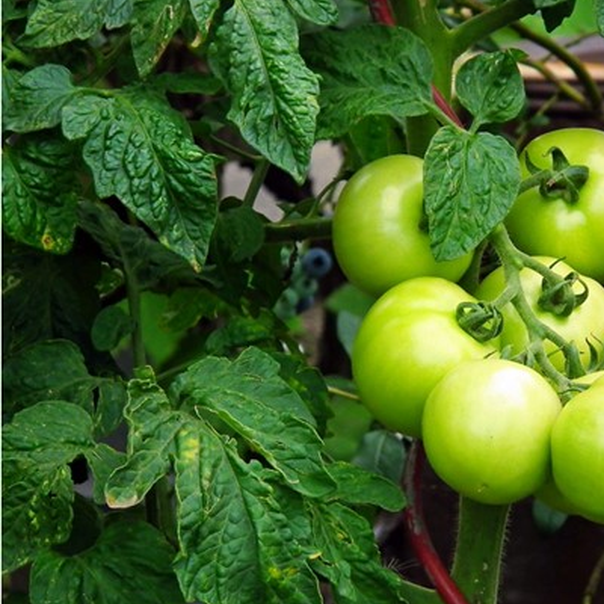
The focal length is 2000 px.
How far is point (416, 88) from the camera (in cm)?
89.7
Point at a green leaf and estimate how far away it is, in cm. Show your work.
Location: (148, 166)
Edges: (91, 97), (209, 245)
Span in pixels = √((209 − 91)² + (245 − 97)²) = 189 px
Actual span ≈ 7.8 cm
Depth = focal length × actual span ÷ span in pixels = 2000 × 7.8 ÷ 189 = 82.5 cm
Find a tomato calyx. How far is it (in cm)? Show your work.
Location: (559, 177)
Edges: (524, 160), (582, 186)
Span in pixels = √((582 − 524)² + (186 − 160)²) = 64 px
Actual span ≈ 2.8 cm
Depth = focal length × actual span ÷ span in pixels = 2000 × 2.8 ÷ 64 = 87.5 cm
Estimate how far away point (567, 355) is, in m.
0.842
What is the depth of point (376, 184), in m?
0.888
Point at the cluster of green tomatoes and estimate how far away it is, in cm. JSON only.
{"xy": [529, 340], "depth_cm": 84.6}
